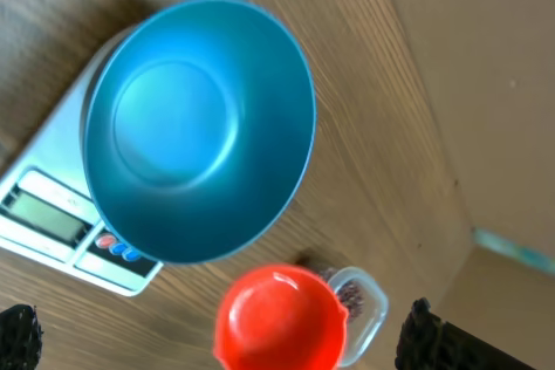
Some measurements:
Which lateral direction decreases the gripper's distance from the scale located at (35, 217)?
Answer:
Left.
If you had to move the blue bowl located at (199, 123) by hand to line it up with the gripper, which sideways direction in the image would you move it?
Answer:
Right.
Would a 30 cm advance along the gripper axis leave the fingertips short of the level of the blue bowl located at (199, 123)?
Answer:
Nope.
Image-space vertical direction needed to move the scale located at (35, 217) onto the blue bowl located at (199, 123): up or down?
Answer:
Up.
